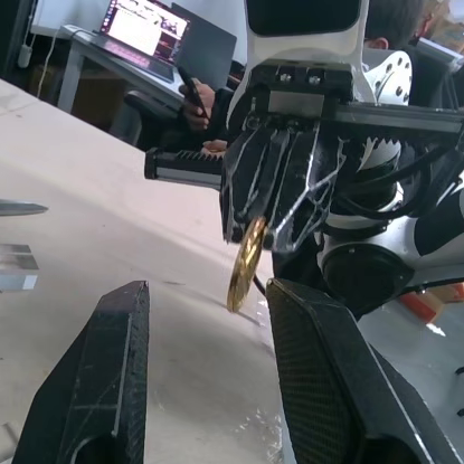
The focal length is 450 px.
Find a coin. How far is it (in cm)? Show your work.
Location: (245, 263)
Edges: (231, 311), (260, 217)
Size in the image = sqrt((260 - 231)^2 + (311 - 217)^2) = 98 px
Actual size: about 2.4 cm
Depth = focal length * actual size / size in the image = 450 * 2.4 / 98 = 11.0 cm
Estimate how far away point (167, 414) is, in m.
0.279
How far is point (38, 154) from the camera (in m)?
0.488
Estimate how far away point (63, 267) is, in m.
0.348
